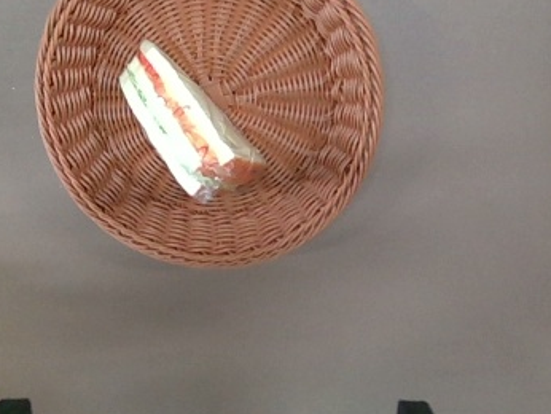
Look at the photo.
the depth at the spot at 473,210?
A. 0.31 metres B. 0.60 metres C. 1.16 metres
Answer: B.
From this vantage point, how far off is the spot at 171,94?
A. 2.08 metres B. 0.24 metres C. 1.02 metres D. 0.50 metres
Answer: D.
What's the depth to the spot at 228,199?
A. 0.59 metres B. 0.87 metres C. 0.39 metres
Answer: A.
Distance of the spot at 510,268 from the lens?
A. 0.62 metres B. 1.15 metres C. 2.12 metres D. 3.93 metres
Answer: A.
